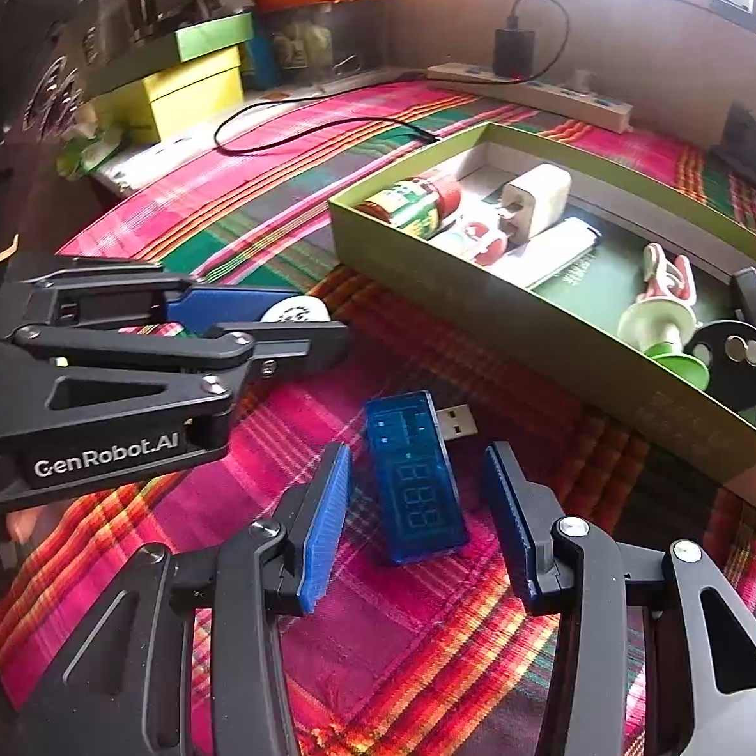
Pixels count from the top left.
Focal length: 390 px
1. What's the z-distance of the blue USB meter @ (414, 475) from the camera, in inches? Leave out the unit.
4
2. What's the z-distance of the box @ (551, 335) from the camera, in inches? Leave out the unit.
5
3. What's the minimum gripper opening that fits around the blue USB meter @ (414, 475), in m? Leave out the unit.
0.02
